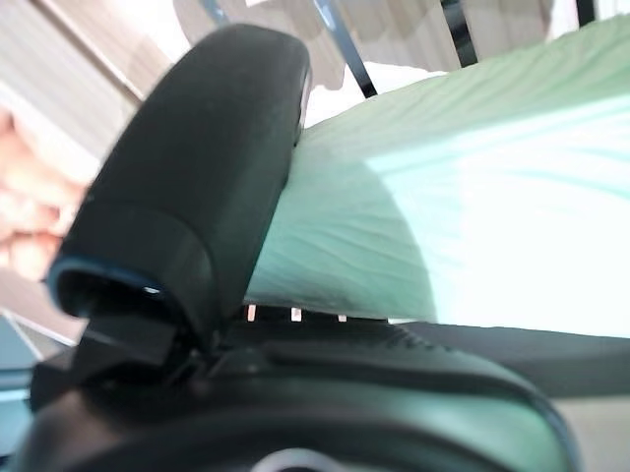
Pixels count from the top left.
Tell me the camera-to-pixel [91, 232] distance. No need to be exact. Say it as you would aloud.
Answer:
Five centimetres.
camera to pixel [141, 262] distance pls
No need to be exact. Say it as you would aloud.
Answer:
Five centimetres.
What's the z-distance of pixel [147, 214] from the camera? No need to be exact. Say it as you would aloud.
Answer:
Five centimetres.
